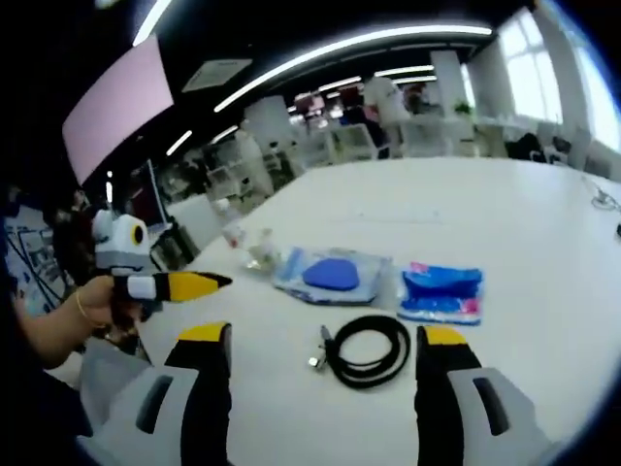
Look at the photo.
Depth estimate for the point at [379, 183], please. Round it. 71 centimeters
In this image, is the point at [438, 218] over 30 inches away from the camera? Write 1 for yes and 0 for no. 0
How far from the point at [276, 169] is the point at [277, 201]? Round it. 319 centimeters
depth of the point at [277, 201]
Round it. 86 centimeters
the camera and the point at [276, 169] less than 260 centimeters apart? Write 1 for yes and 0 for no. 0
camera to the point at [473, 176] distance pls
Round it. 56 centimeters
